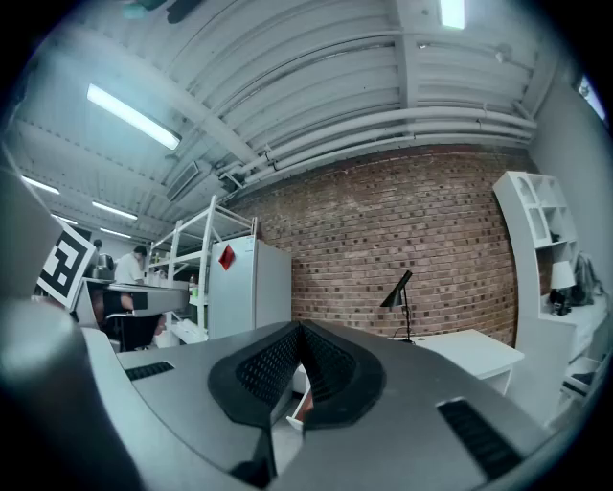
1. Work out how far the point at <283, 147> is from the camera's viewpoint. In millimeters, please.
1236
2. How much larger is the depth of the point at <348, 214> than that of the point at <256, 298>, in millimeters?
406
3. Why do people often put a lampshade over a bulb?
A lampshade softens the light and keeps the bare bulb from glaring in people's eyes.
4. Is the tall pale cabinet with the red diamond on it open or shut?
The tall pale cabinet looks shut.
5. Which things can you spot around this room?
I can see a brick wall, a black desk lamp, white desks, shelving, a tall pale cabinet, ceiling lights, pipes and a black-and-white square marker.
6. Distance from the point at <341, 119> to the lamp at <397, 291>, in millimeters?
1670
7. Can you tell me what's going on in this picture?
It's a fisheye view past a gripper's dark fingers into a workshop-like room with furniture along a wall and people in the background on the left.
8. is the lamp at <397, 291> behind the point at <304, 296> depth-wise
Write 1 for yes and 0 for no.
0
